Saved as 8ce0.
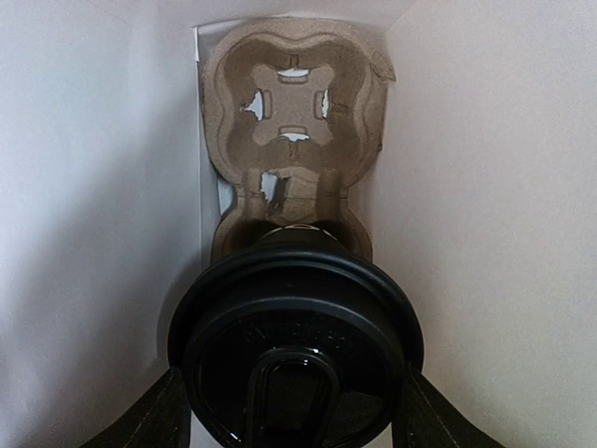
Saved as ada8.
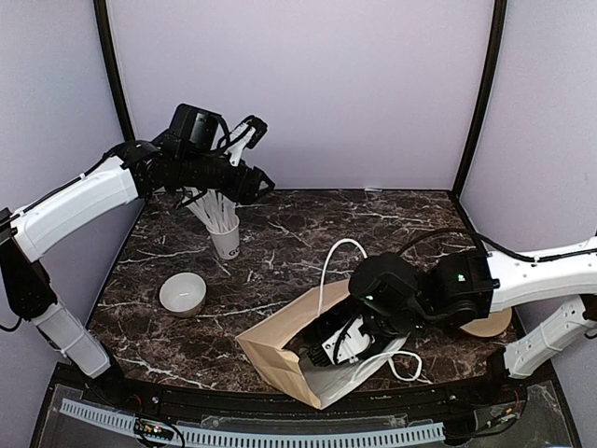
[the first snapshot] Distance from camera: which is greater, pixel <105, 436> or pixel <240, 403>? Pixel <240, 403>.
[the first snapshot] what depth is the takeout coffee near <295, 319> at 3.1 inches.
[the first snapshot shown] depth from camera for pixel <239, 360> 3.2 inches.
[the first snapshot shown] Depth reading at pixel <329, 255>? 3.5 inches.
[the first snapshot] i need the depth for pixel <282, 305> 3.0 inches.
